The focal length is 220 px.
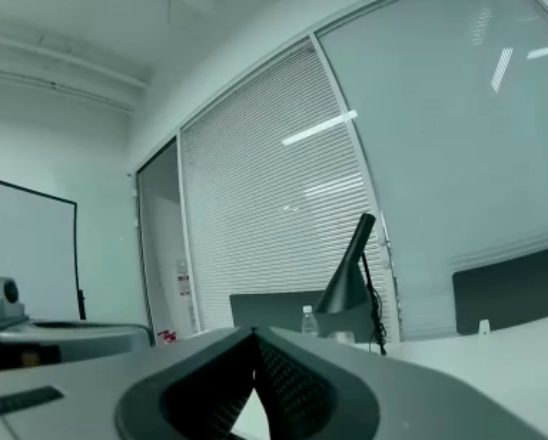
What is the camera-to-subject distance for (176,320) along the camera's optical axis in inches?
71.33

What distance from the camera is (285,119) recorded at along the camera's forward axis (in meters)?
1.142

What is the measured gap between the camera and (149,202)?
80.91 inches

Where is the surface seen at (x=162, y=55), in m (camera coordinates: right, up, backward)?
(-1.303, 1.986, -2.039)

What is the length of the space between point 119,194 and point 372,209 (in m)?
2.423

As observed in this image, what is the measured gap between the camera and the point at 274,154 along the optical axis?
3.833 ft

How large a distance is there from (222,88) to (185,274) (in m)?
1.490

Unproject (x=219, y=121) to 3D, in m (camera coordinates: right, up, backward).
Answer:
(-0.380, 0.706, -1.435)

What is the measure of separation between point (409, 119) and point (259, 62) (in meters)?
0.979

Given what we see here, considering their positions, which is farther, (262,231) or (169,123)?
(169,123)

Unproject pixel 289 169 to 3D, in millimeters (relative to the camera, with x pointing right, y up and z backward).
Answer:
(83, 261, -1111)

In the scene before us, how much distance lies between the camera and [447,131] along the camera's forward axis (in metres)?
0.706

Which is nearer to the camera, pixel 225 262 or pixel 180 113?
pixel 225 262

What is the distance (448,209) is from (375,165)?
34.2 cm

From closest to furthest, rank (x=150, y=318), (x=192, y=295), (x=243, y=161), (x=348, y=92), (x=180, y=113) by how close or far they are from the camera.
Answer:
(x=348, y=92), (x=243, y=161), (x=192, y=295), (x=180, y=113), (x=150, y=318)

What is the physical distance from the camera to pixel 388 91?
2.752 ft

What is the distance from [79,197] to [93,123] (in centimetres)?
99.6

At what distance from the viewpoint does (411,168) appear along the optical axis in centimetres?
78.8

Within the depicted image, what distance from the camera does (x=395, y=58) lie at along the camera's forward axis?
81.2cm

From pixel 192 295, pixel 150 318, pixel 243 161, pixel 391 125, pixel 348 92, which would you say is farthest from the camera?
pixel 150 318

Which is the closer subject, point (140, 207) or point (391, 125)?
point (391, 125)

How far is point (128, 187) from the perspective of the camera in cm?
213.5

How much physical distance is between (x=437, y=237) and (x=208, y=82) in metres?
1.800
